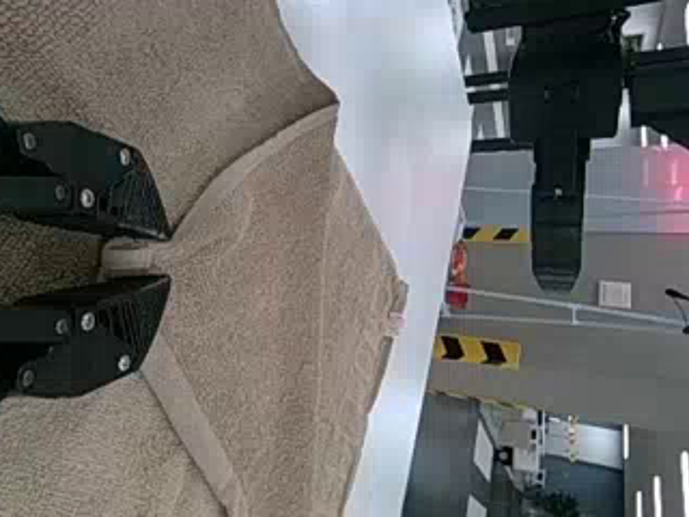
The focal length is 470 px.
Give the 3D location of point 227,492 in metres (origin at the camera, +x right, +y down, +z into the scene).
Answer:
(-0.066, 0.131, 0.259)

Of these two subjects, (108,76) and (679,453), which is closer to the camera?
(108,76)

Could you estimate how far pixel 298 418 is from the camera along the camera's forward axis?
1.000ft

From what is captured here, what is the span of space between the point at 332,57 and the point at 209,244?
0.213 metres

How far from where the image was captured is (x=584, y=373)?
2.017 metres

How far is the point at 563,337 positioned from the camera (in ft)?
6.758

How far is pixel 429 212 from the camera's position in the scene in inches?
25.24

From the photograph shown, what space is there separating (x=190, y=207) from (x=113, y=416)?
0.101m

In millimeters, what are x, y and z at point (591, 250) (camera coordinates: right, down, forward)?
(1157, -36, 2230)

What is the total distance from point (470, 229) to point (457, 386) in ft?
2.920

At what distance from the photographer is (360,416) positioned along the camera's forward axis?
17.14 inches

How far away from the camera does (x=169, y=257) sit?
214mm

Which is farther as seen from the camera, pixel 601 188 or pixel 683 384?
pixel 601 188

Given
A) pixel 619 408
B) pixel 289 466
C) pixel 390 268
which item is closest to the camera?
pixel 289 466

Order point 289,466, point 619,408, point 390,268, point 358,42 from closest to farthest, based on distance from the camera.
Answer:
1. point 289,466
2. point 358,42
3. point 390,268
4. point 619,408

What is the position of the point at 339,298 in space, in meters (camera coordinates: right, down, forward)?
(-0.005, 0.033, 0.387)

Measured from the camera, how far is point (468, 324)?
2.221 m

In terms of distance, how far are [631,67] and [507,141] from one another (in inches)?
20.83

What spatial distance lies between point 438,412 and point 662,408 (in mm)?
2320

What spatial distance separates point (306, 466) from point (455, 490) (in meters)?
5.556

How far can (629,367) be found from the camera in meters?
1.916

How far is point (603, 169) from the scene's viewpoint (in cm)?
248.7

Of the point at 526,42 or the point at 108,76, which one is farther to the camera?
the point at 526,42
